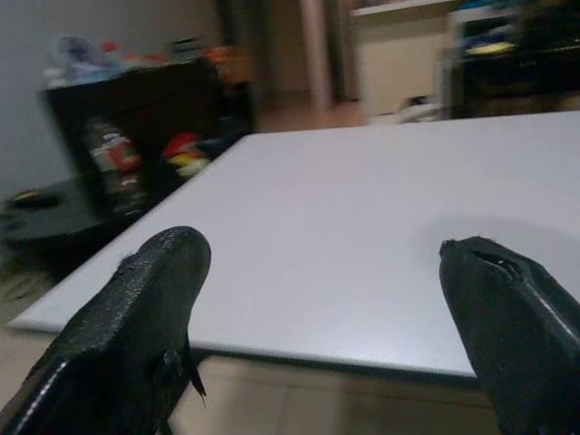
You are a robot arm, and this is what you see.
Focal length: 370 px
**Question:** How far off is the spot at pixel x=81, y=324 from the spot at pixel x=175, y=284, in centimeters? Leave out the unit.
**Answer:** 2.1

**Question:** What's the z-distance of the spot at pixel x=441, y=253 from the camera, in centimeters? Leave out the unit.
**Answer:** 10.5

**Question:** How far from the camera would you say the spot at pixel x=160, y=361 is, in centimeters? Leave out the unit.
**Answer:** 6.7

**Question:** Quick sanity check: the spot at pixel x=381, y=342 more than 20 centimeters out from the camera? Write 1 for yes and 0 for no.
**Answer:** 1

